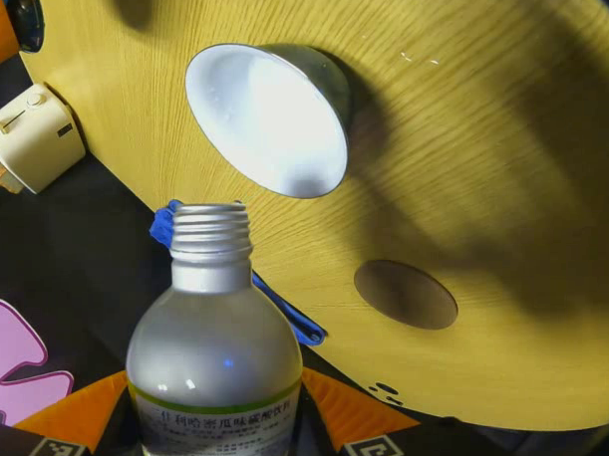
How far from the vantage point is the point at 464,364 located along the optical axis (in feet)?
0.96

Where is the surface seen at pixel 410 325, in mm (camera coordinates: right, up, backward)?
(111, -107, -297)

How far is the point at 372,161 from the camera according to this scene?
173 millimetres

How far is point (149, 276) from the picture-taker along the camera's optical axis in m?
0.47

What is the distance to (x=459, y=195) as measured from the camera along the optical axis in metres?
0.15

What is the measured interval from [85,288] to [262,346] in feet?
1.52

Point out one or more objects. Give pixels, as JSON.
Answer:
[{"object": "small white round teacup", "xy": [270, 117]}, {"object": "light wooden table", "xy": [474, 10]}]

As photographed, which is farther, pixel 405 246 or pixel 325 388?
pixel 405 246

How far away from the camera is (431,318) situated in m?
0.26

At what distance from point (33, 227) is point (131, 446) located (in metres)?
0.53

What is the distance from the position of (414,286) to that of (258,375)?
0.613 ft

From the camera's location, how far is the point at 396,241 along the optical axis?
21.4cm

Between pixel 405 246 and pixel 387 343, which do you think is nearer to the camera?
pixel 405 246

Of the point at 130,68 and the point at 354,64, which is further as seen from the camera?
the point at 130,68

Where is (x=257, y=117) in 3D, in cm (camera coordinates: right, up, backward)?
(-1.9, 5.7, -13.6)

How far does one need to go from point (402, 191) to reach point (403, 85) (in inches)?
2.82

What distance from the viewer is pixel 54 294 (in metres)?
0.38

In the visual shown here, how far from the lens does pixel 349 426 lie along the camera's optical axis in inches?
3.59
